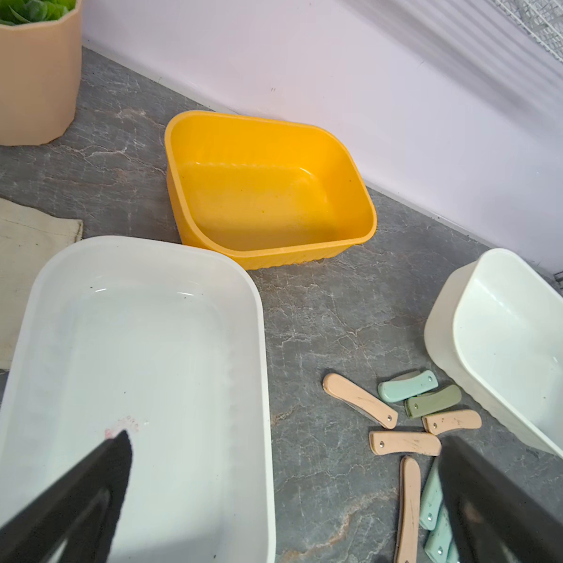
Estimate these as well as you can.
Find the distance between the white storage box near [140, 350] and the camera. Answer in a sentence.
It's roughly 27.9 centimeters from the lens.
What's the sideways correction so the jaws line up with the white storage box near [140, 350]? Tell me briefly.
About 11.8 centimeters to the left, I think.
Is the yellow plastic box near [266, 186] sitting left or right of the fingertips? Tell me briefly.
The yellow plastic box near [266, 186]? left.
